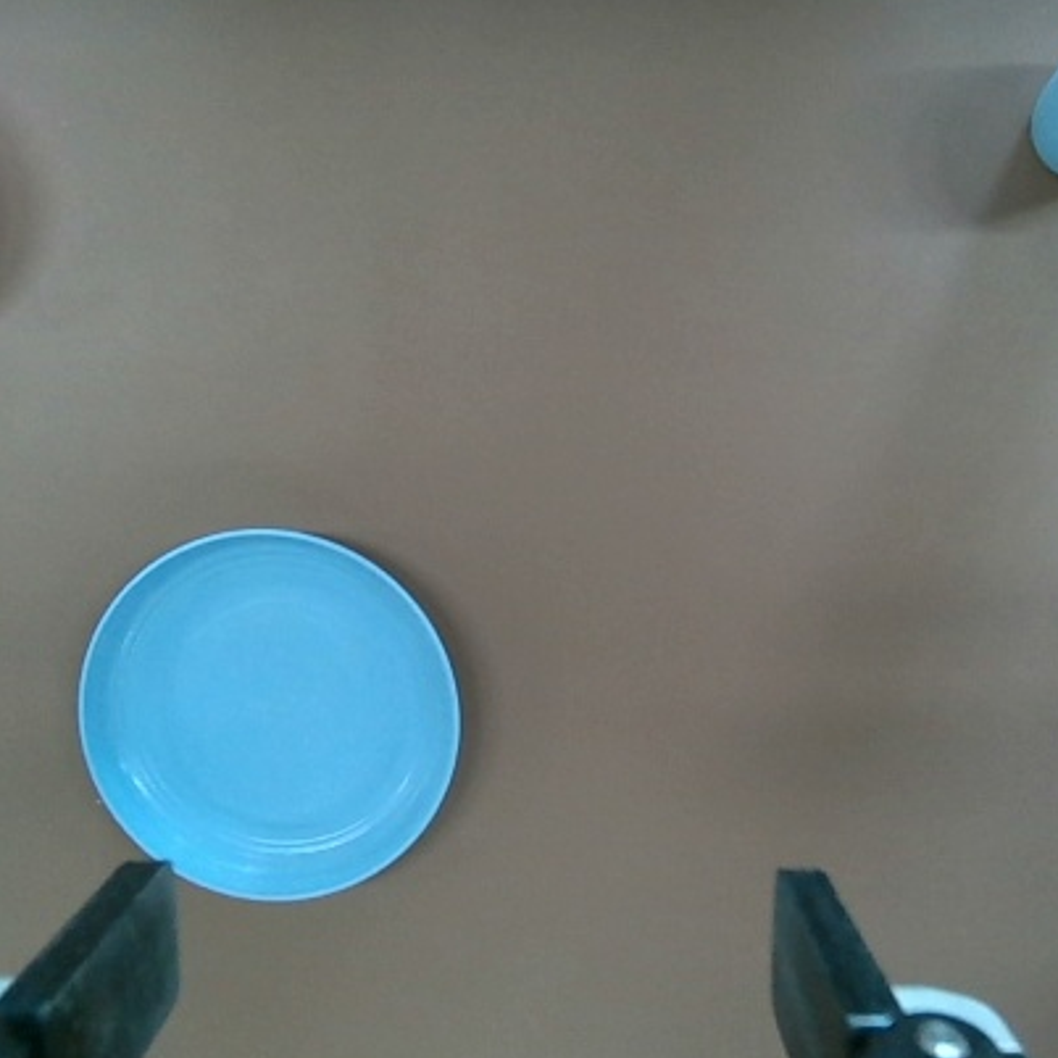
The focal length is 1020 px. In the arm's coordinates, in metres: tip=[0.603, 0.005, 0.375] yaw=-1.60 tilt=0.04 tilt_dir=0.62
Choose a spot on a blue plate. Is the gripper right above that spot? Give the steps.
Blue plate: pixel (267, 704)
Going straight down, the gripper lands at: (540, 573)
Gap right in the picture ≈ -0.148 m
Gap up in the picture ≈ -0.069 m
Picture right, in the arm's axes = (cos(yaw), sin(yaw)) = (cos(-1.60), sin(-1.60)) = (-0.029, -1.000)
Picture up, in the arm's axes = (-sin(yaw), cos(yaw)) = (1.000, -0.029)
Move = gap right · picture right + gap up · picture up = -0.148 · (-0.029, -1.000) + (-0.069) · (1.000, -0.029) = (-0.065, 0.150) m
New position = tip + move = (0.603, 0.005) + (-0.065, 0.150) = (0.538, 0.155) m
Length of the move = √((-0.065)² + 0.150²) = 0.163 m
Lined up (within 0.02 m)? 0.163 ≥ 0.02, so no
